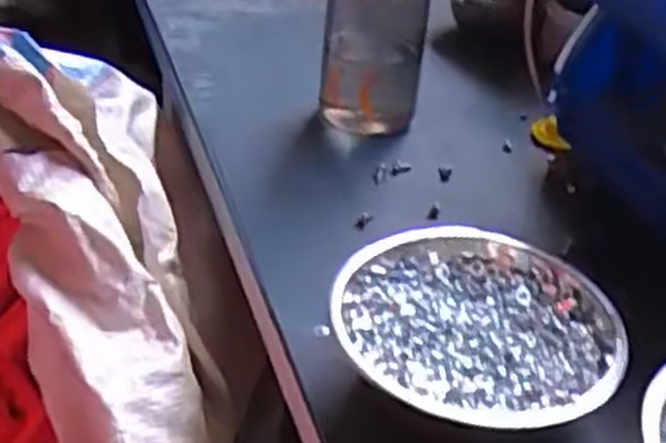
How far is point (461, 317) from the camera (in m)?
0.494
